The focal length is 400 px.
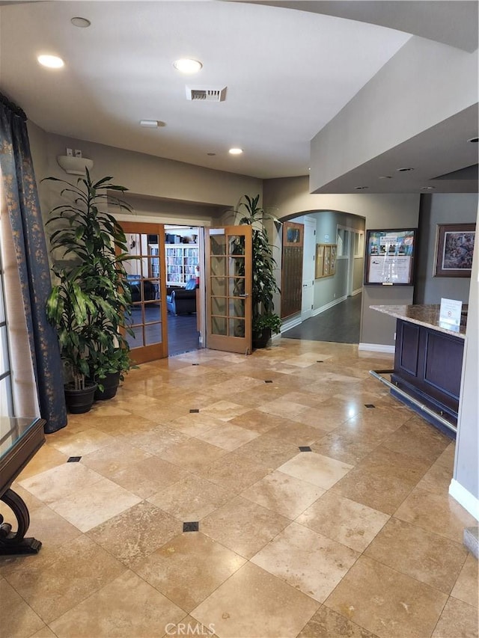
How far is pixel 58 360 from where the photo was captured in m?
3.72

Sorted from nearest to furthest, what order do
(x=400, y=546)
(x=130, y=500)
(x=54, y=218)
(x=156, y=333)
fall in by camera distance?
(x=400, y=546) < (x=130, y=500) < (x=54, y=218) < (x=156, y=333)

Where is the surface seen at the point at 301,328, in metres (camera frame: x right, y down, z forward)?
(1.37, 0.22, 8.77)

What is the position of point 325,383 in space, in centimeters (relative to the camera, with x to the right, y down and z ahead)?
(109, 82, 505)

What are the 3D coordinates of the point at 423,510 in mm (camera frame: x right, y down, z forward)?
(1180, 1230, 2539)

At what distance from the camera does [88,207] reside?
4.24m

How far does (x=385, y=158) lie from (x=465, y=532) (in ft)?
8.81

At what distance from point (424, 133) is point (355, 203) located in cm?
403

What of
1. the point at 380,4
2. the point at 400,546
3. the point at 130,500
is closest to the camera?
the point at 380,4

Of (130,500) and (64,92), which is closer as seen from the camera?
(130,500)

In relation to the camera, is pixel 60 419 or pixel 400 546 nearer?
pixel 400 546

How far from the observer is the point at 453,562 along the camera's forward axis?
83.4 inches

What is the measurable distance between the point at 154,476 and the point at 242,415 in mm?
1306

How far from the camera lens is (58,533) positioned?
2.33 meters

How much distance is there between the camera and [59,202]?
435 centimetres

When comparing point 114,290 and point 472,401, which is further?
point 114,290

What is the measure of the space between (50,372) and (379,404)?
338 centimetres

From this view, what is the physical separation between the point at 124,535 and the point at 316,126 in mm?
3986

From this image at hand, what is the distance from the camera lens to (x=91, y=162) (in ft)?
14.5

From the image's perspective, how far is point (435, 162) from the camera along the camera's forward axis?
11.0 feet

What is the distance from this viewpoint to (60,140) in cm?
434

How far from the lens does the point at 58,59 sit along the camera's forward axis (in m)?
2.64

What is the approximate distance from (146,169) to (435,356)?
13.8ft
